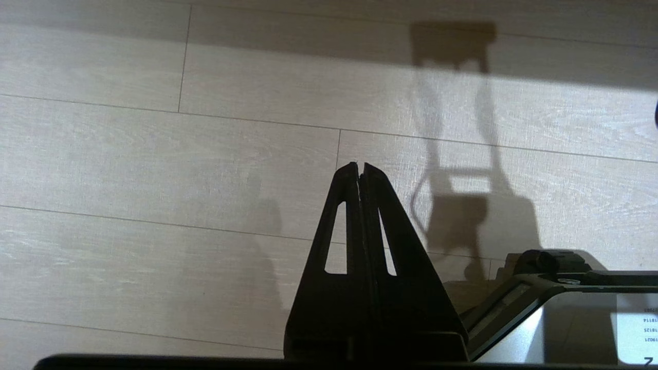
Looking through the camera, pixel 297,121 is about 23 in away.
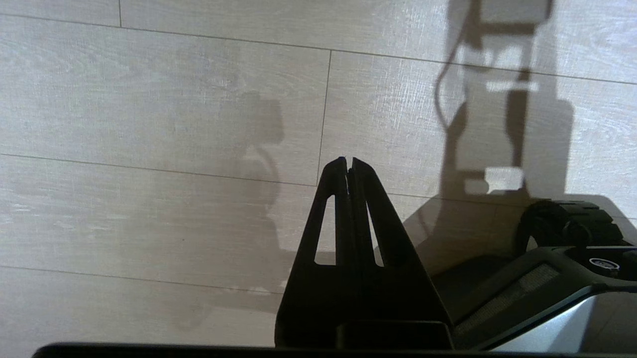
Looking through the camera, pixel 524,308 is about 11 in away.
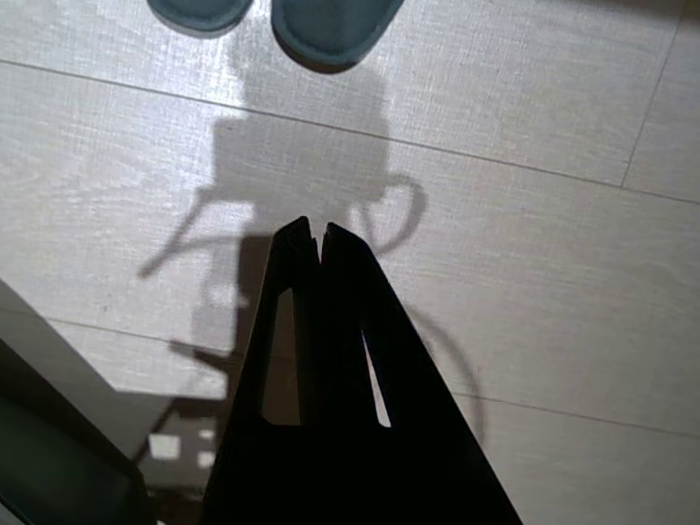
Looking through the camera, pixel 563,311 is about 20 in away.
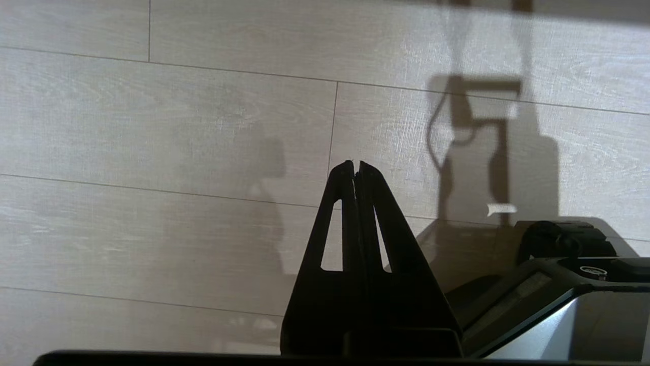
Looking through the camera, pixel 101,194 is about 21 in away.
